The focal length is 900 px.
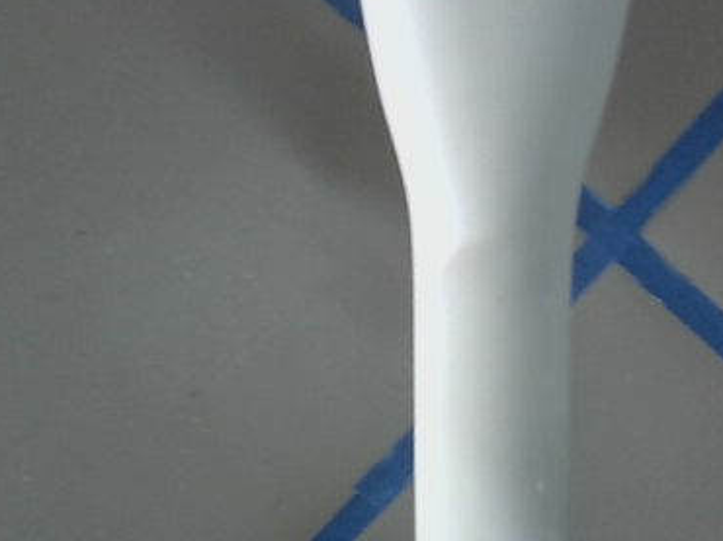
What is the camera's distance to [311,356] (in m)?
0.243

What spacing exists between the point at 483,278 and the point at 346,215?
0.103 meters

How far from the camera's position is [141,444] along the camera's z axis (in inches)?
9.81

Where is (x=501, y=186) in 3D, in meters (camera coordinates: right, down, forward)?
(0.021, -0.012, 0.132)

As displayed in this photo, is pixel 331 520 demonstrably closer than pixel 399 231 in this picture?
No

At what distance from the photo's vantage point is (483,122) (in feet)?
0.431

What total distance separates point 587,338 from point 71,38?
5.95 inches

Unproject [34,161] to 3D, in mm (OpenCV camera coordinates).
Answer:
(-79, -27, 226)

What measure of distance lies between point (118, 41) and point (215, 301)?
68mm

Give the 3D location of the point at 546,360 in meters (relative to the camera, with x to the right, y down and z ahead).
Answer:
(0.028, 0.014, 0.135)

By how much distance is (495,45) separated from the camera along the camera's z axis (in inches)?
5.09

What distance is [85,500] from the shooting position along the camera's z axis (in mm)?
254

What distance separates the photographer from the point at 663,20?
0.220m

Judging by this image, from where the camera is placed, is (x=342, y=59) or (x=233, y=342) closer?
(x=342, y=59)

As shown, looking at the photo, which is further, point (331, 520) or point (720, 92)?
point (331, 520)

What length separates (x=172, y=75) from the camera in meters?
0.221

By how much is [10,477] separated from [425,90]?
0.177 m

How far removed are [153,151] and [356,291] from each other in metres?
0.062

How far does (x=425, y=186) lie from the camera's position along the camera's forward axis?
138 mm

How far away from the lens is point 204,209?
23.1 centimetres

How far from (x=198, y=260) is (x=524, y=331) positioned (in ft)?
0.399
